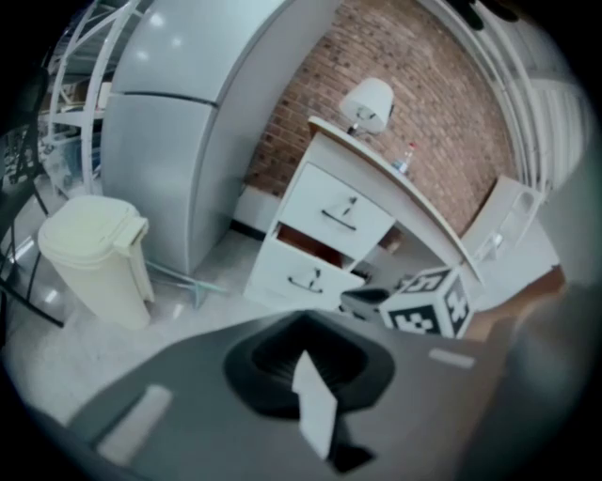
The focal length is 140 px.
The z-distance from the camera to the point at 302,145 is 748mm.
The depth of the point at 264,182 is 867mm.
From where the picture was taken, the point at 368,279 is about 1091mm away.
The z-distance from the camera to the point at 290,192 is 387mm.
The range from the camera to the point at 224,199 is 626mm.
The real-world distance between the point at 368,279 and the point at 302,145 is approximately 1095mm.
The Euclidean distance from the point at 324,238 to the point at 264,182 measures 658mm.
